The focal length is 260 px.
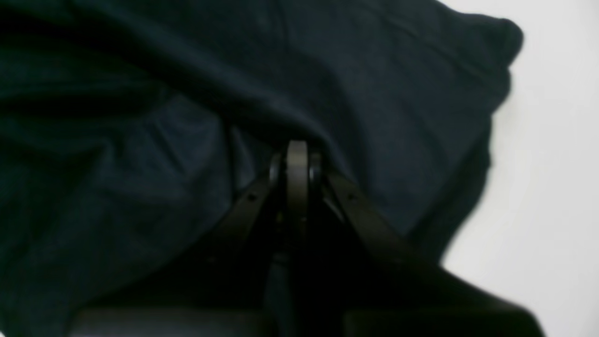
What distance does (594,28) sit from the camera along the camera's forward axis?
220 millimetres

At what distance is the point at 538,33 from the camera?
0.21 meters

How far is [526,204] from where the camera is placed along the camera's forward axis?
0.21 m

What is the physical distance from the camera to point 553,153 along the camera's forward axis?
0.691ft

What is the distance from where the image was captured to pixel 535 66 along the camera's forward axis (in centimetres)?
20.7

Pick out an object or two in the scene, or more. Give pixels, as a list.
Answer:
- dark cloth (140,141)

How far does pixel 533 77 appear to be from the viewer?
20.6 cm

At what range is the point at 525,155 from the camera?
205mm
